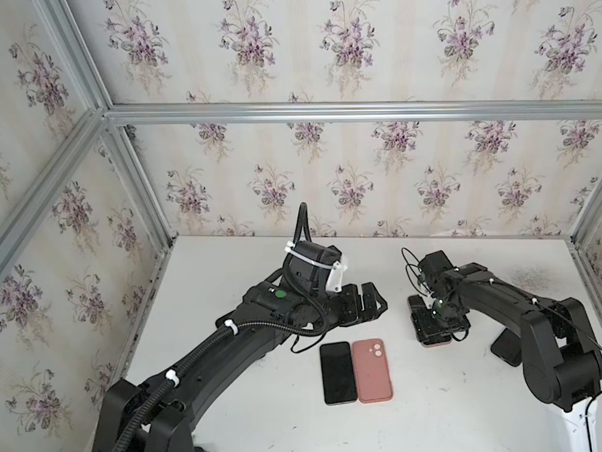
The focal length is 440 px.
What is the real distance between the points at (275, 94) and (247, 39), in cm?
12.7
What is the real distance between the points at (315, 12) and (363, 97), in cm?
19.9
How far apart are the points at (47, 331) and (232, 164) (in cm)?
57.1
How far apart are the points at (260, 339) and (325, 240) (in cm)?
74.1
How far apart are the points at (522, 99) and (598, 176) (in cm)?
32.6
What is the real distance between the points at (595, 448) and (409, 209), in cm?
76.8
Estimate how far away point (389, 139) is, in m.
1.093
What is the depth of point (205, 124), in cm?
105.7
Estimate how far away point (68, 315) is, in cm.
87.7
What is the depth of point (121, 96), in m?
1.010
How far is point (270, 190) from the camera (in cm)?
118.5
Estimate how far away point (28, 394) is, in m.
0.763
